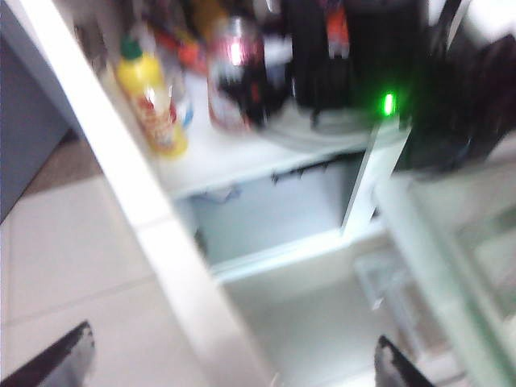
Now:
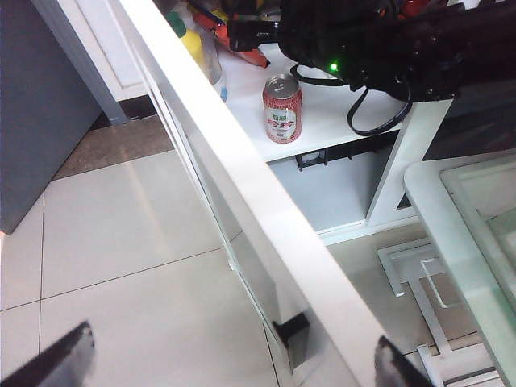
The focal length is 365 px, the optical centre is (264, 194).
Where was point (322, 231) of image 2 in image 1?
[297, 245]
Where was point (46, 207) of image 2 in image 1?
[13, 227]
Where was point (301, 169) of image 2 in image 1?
[275, 184]
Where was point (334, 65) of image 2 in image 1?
moved
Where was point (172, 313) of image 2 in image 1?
[146, 335]
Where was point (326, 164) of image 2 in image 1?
[299, 178]
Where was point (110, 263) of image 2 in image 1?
[81, 285]
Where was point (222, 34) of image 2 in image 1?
[185, 53]
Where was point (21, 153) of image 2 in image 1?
out of view
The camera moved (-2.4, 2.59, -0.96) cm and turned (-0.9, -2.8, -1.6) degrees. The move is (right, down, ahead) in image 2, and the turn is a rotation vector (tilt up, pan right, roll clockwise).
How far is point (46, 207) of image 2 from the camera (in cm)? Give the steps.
Match in image 1: (13, 227)
Lens distortion: small
Corrected for the turn = (13, 227) rotated by (0.9, 2.8, 1.6) degrees = (38, 214)
Parallax in x = 38 - 46 = -8 px, too small to triangulate
Depth ≈ 127.3 cm
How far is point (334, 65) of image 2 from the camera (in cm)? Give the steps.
Match in image 1: it moved, so can't triangulate
Depth ≈ 35.4 cm
